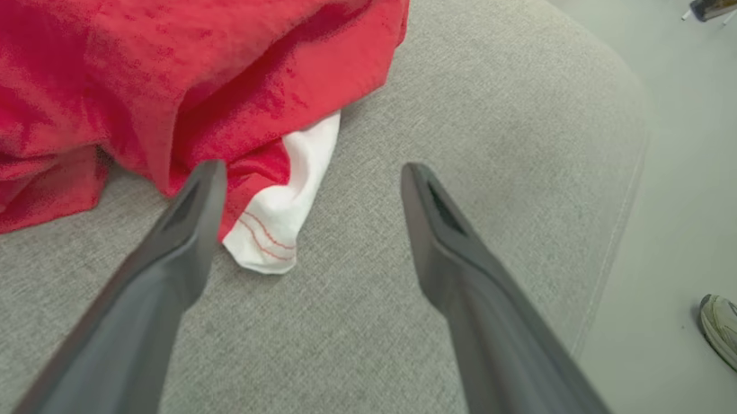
**The spot at pixel (276, 161) or the spot at pixel (472, 335): which one is nearer the camera?**
the spot at pixel (472, 335)

**What's the z-distance of the spot at pixel (296, 393) from the camera?**
6.1 inches

**The spot at pixel (296, 393) to the spot at pixel (472, 335), how far?**
3.9 inches

**What is the distance between the spot at pixel (304, 235) and the spot at pixel (276, 161), measured point to point?**
1.5 inches

**So how far away from us is the spot at pixel (662, 336) in this picture?**
31.6 inches

